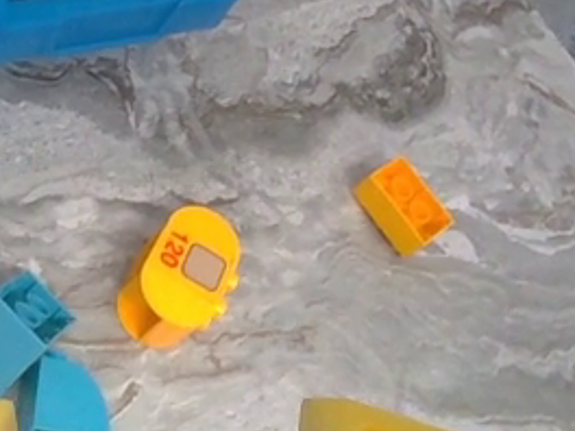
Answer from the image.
How long would a straight line from the surface at (199,144) to the surface at (569,290) be?
Answer:
roughly 252 millimeters
Could you estimate how far the surface at (229,42) is from the camera?
Answer:
roughly 513 millimeters
Is the surface at (62,342) or the surface at (373,399) the nearer one?
Answer:
the surface at (62,342)
How far is the surface at (569,290) from me, looking through this camera?
Answer:
roughly 563 millimeters
